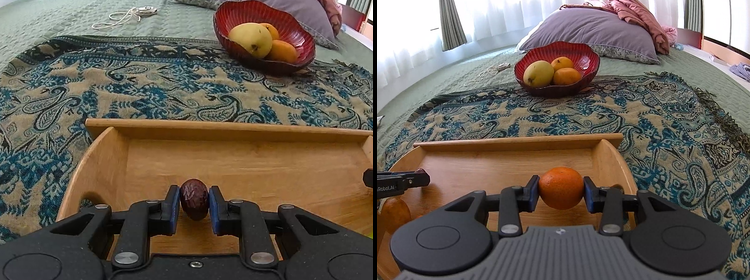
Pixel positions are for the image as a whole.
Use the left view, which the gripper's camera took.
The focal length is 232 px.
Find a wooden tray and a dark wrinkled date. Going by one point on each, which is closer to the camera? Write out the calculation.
Wooden tray: at (228, 128), depth ≈ 22.0 cm
Dark wrinkled date: at (194, 198), depth ≈ 14.1 cm
Depths: 14.1 < 22.0
Answer: dark wrinkled date
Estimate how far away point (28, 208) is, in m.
0.147
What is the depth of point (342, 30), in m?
0.978
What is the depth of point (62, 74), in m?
0.288
